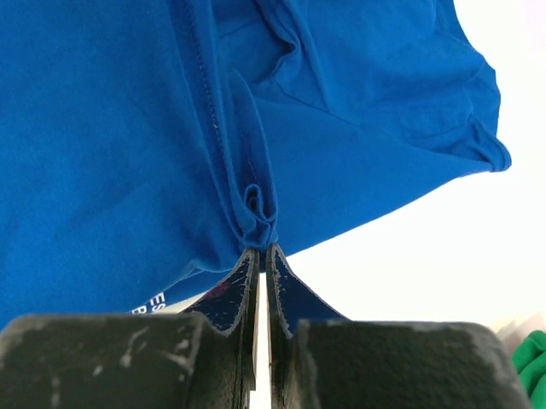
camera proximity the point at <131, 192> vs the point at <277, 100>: The point at <131, 192>
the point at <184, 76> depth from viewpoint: 18 centimetres
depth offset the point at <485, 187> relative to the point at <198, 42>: 13 centimetres
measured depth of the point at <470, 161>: 28 centimetres
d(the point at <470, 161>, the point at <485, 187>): 5 centimetres
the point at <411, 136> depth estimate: 26 centimetres
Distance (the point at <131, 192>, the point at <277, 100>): 11 centimetres
